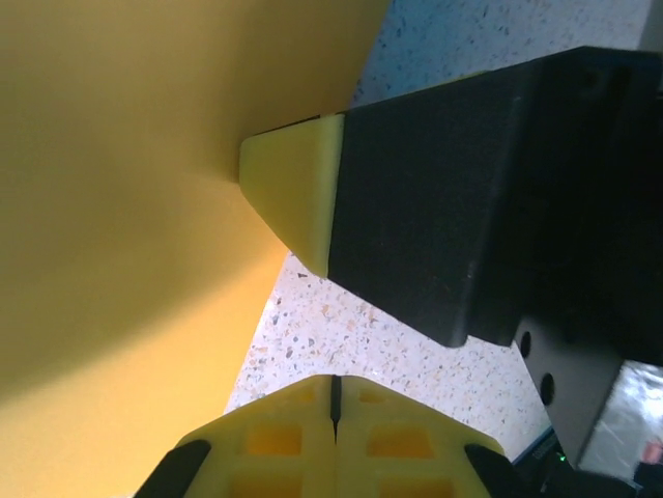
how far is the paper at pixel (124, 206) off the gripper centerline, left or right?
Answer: 5.4 cm left, roughly.
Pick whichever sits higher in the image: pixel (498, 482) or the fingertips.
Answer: The fingertips are higher in the image.
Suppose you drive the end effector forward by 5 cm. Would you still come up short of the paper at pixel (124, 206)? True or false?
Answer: False
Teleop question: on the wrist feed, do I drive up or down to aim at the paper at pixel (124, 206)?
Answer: Up, in the camera frame.
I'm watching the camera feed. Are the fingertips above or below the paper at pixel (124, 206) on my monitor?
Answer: The fingertips appear below the paper at pixel (124, 206) in the image.
